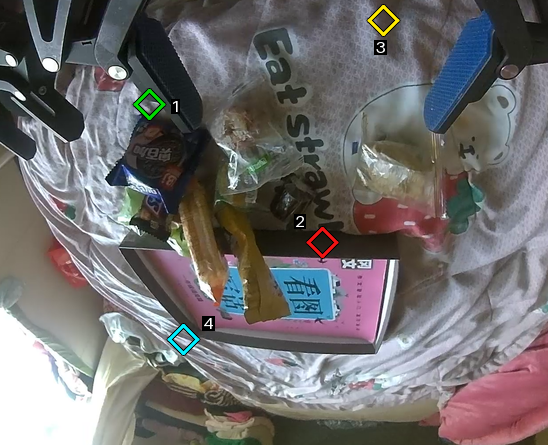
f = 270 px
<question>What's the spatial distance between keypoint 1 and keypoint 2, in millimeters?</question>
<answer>186 mm.</answer>
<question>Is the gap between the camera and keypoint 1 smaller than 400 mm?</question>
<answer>Yes.</answer>
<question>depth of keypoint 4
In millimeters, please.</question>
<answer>565 mm.</answer>
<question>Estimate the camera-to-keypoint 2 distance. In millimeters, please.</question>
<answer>227 mm.</answer>
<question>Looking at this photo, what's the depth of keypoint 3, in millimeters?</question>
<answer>120 mm.</answer>
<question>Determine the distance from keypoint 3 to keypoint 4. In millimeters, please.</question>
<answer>653 mm.</answer>
